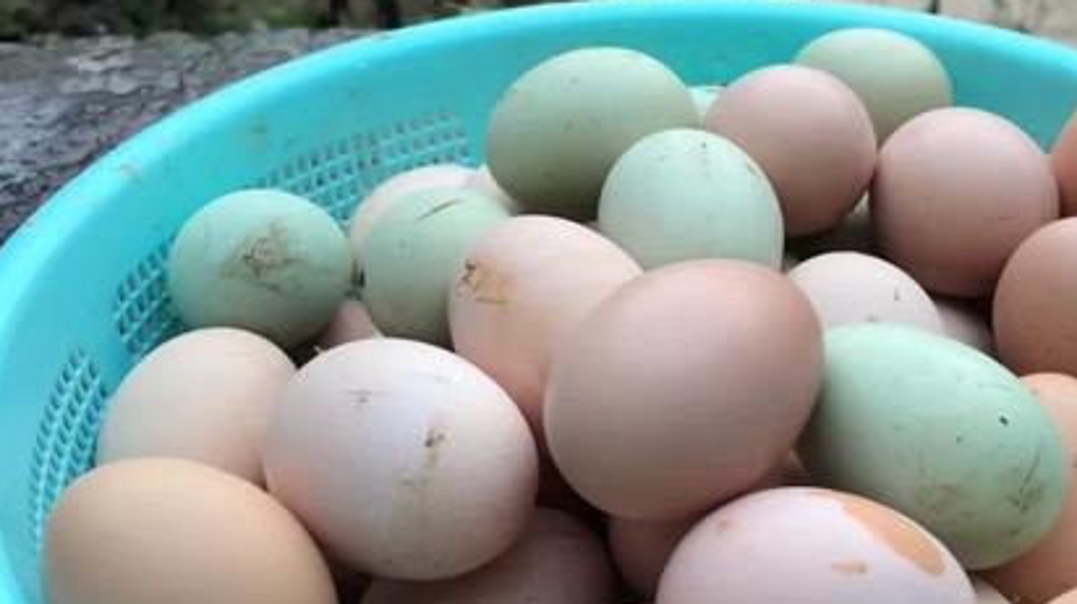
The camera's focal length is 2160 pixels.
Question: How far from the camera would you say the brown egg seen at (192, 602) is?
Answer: 14.3 inches, roughly.

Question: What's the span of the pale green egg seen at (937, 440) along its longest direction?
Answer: Around 2.0 inches, longest side.

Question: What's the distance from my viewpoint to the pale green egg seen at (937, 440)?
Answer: Close to 15.1 inches.

